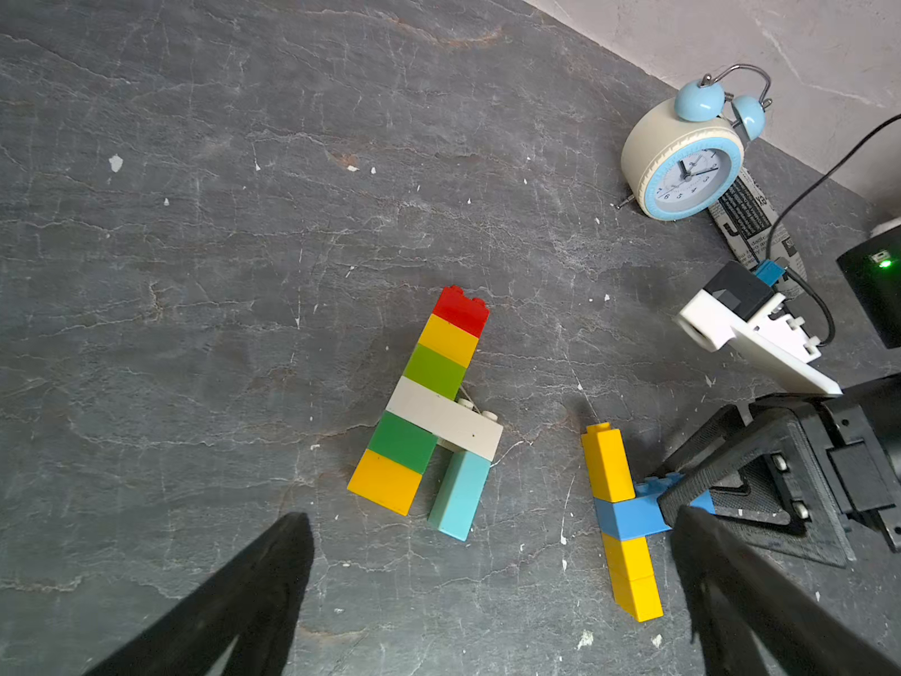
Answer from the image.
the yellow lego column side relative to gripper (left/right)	Right
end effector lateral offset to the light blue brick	Left: 1.8 cm
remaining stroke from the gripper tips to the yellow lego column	11.2 cm
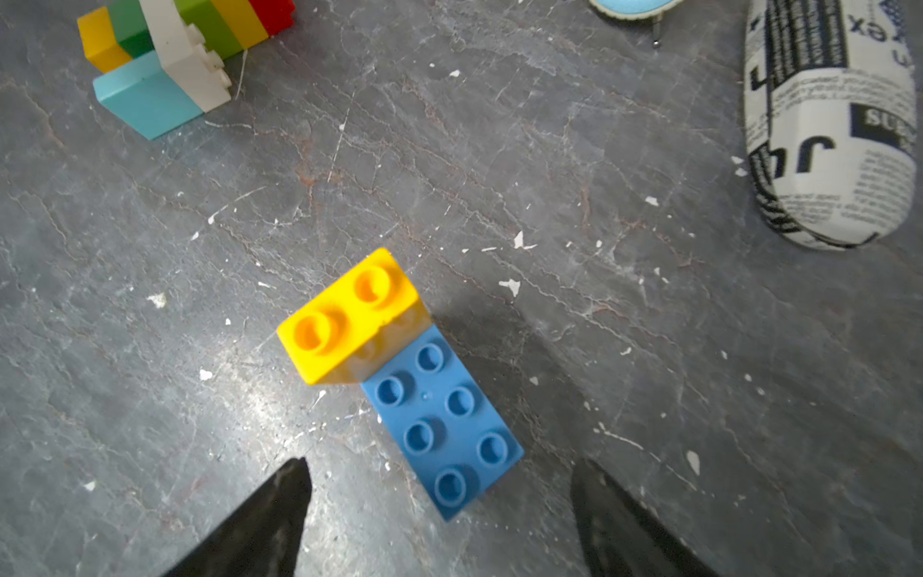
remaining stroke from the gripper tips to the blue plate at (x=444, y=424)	1.0 cm
